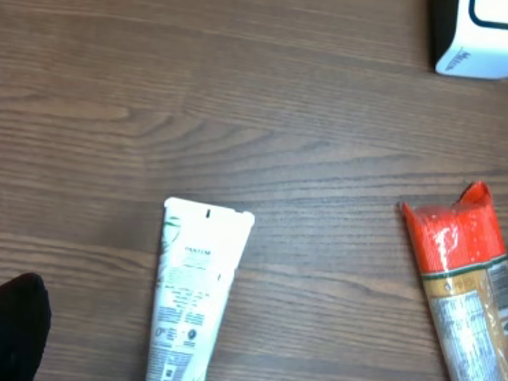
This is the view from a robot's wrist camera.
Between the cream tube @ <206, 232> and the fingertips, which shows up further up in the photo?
the cream tube @ <206, 232>
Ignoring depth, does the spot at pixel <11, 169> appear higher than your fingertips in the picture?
yes
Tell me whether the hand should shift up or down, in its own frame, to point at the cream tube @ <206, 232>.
down
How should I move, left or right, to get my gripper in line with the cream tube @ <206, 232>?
left
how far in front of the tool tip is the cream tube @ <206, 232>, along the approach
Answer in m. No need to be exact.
~0.23m
